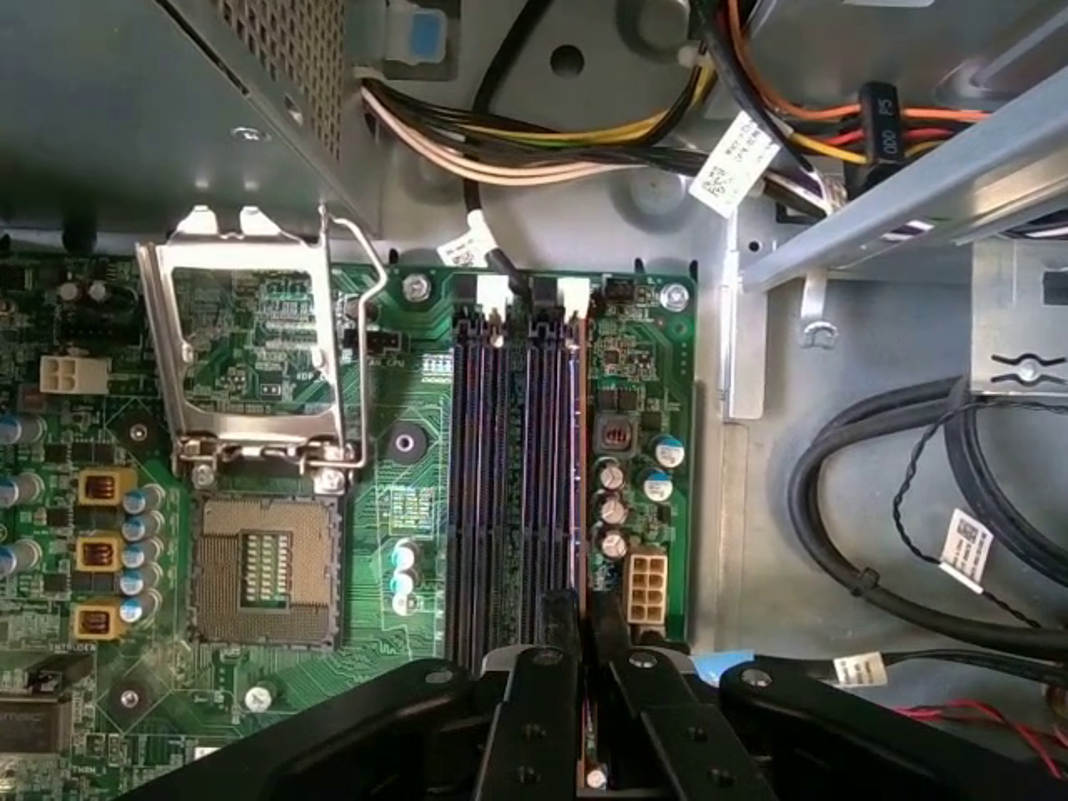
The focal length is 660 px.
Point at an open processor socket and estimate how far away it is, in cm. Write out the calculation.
Location: (257, 568)
Edge pixels: (262, 643), (269, 498)
Apparent size = √((269 − 262)² + (643 − 498)²) = 145 px
True size ≈ 4.1 cm
Depth = focal length × true size / apparent size = 660 × 4.1 / 145 = 18.7 cm
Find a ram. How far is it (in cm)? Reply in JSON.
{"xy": [581, 499], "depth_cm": 17.6}
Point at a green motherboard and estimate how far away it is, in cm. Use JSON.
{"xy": [401, 386], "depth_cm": 18.5}
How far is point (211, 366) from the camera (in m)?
0.184
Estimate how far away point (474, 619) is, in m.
0.180
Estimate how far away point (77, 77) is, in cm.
9.8
